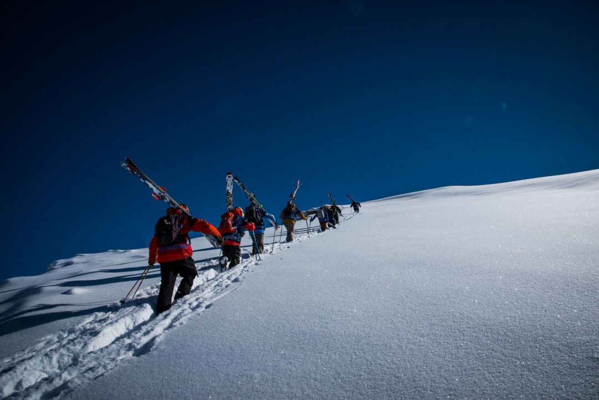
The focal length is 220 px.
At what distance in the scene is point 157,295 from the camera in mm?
5062

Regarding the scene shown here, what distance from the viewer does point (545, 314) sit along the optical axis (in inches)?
72.9

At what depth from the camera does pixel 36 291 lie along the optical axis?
19.7 feet

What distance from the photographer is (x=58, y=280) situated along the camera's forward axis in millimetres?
8141

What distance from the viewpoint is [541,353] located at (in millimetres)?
1478

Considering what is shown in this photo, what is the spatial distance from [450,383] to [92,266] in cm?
1476

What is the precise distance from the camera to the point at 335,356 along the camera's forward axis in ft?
5.96

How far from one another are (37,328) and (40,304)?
1.67 metres

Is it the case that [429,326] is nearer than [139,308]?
Yes

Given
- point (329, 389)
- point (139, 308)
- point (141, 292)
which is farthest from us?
point (141, 292)

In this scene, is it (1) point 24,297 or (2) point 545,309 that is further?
(1) point 24,297

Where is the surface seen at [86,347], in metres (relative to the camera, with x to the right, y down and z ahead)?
(-2.77, 1.92, 2.93)

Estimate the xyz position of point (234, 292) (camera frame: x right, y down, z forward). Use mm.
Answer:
(-1083, 1542, 3754)

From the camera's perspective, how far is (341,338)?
6.74 ft

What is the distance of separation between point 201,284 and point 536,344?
5510mm

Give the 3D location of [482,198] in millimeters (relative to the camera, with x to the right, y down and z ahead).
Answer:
(15386, -163, 18844)

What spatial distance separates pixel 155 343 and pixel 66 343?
214cm

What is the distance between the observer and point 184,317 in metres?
3.01

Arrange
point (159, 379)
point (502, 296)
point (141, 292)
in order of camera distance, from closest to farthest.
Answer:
1. point (159, 379)
2. point (502, 296)
3. point (141, 292)

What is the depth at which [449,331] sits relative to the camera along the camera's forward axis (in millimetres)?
1892

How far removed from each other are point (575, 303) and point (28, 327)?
7.47m

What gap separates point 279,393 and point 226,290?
8.68 feet
